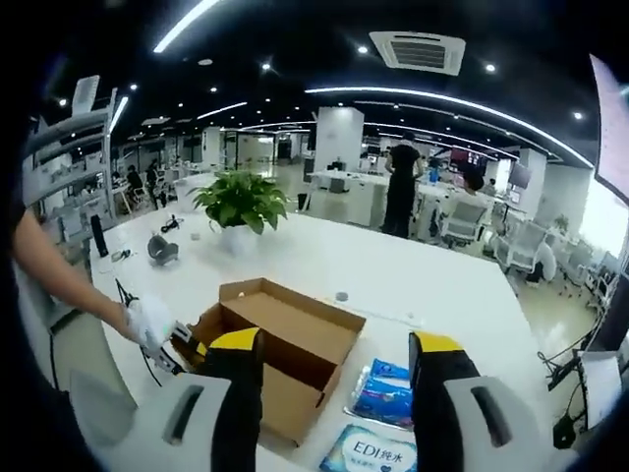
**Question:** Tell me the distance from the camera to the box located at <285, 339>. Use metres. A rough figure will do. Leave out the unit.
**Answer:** 0.33

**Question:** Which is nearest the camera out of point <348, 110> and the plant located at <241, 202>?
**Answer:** plant located at <241, 202>

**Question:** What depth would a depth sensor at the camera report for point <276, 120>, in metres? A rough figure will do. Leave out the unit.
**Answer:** 5.25

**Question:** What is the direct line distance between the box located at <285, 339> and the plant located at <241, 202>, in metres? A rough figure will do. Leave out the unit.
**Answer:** 0.51

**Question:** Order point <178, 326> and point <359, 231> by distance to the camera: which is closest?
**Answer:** point <178, 326>

